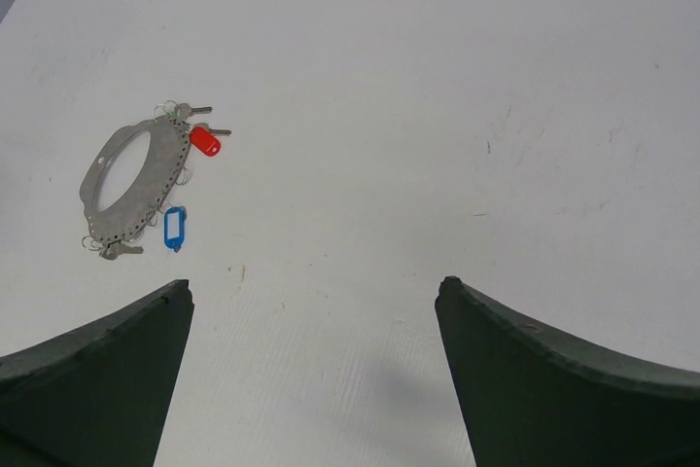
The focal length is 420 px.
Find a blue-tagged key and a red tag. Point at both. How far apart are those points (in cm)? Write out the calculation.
Blue-tagged key: pixel (175, 214), depth ~ 46.7 cm
Red tag: pixel (203, 140), depth ~ 49.1 cm
Offset in the image plane ~ 9.1 cm
Depth offset = 49.1 - 46.7 = 2.4 cm
Straight-line distance = sqrt(offset in the image plane**2 + depth offset**2) = sqrt(9.1**2 + 2.4**2) = 9.4 cm
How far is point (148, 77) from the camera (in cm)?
55.9
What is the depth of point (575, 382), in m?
0.07
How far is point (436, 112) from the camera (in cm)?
42.3
